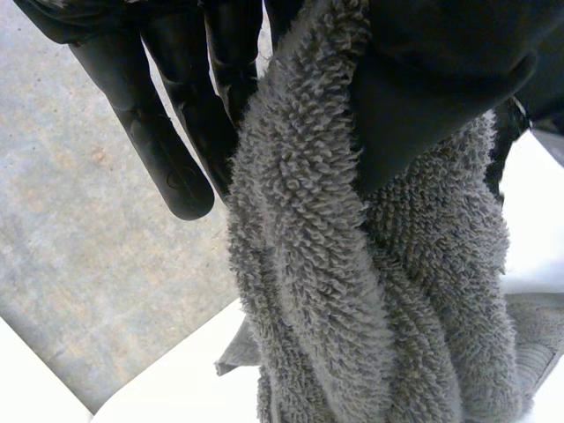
Operator: Quick one: depth of the surface at (1, 304)?
[A] 205.4 cm
[B] 115.5 cm
[C] 64.9 cm
Robot: [C]
Operator: Distance between the surface at (86, 309) and the surface at (202, 306) please
[A] 22.8 cm
[B] 12.3 cm
Robot: [A]
Operator: Measure the straight-line distance from the surface at (107, 242) to the surface at (46, 374).
[A] 5.9 cm
[B] 57.6 cm
[C] 26.9 cm
[D] 12.6 cm
Robot: [C]
